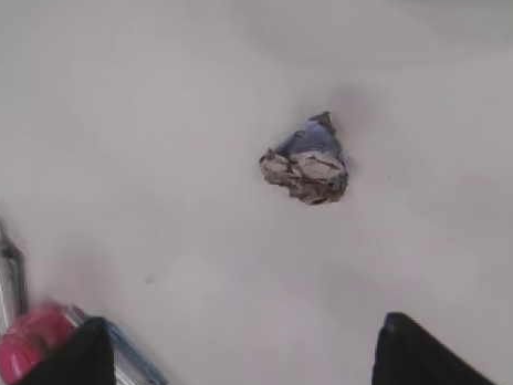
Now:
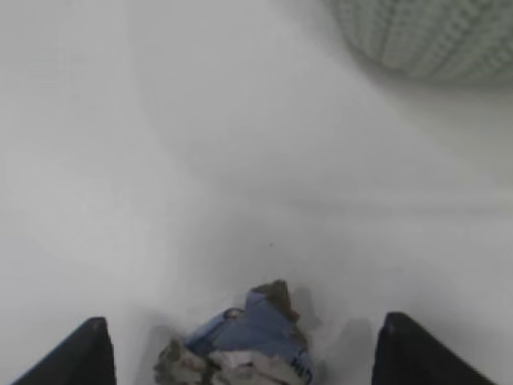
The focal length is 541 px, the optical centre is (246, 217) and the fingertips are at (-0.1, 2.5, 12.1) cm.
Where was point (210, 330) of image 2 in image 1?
[288, 143]
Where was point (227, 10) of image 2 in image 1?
out of view
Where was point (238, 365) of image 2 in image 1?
[306, 158]
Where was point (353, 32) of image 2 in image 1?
out of view
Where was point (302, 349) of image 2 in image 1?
[339, 150]
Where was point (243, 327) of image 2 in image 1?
[305, 140]
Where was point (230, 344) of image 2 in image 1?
[300, 149]
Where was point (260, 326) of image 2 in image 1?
[315, 139]
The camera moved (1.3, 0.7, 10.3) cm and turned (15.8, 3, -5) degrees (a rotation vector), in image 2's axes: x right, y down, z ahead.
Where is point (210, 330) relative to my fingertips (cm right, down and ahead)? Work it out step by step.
Match in image 1: (288, 143)
Lens distortion: small
Corrected for the turn = (288, 143) rotated by (-15.8, -3, 5) degrees = (259, 296)
Parallax in x = 259 - 210 = 49 px
Pixels from centre = 259 - 246 = 13 px
Depth = (focal length * move right - pixels from centre * move ahead) / parallax = (541 * 1.3 - 13 * 10.3) / 49 = (703.3 - 133.9) / 49 = 569.4 / 49 = 11.6 cm
Right of the camera = (x - centre x) * depth / focal length = (210 - 246) * 11.6 / 541 = -0.8 cm
Down from the camera = (y - centre y) * depth / focal length = (330 - 217) * 11.6 / 541 = 2.4 cm
From the fingertips = (right, down, depth) - fingertips = (-0.8, 2.4, 11.6) - (-0.1, 2.5, 12.1) = (-0.7, -0.1, -0.5) cm
Between the fingers? yes
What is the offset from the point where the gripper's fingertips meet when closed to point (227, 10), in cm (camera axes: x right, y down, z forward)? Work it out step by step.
Match in image 1: out of view, so can't triangulate
Estimated depth: about 14.4 cm
Right of the camera = (x - centre x) * depth / focal length = (227 - 246) * 14.4 / 541 = -0.5 cm
Down from the camera = (y - centre y) * depth / focal length = (10 - 217) * 14.4 / 541 = -5.5 cm
From the fingertips = (right, down, depth) - fingertips = (-0.5, -5.5, 14.4) - (-0.1, 2.5, 12.1) = (-0.4, -8.0, 2.3) cm
Between the fingers? no
